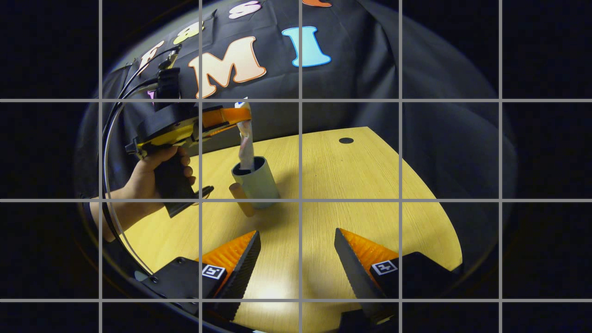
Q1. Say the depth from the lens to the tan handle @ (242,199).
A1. Approximately 24.8 cm.

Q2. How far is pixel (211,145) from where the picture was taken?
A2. About 70.7 cm.

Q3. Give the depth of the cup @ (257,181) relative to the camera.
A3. Around 27.7 cm.

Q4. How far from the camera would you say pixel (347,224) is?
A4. Maybe 23.4 cm.

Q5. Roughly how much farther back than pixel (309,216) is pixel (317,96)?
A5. Just about 29.5 cm.

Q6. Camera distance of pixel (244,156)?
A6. About 26.5 cm from the camera.

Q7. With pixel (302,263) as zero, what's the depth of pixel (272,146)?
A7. My estimate is 42.0 cm.

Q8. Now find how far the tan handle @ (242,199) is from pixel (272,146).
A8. Just about 39.5 cm.

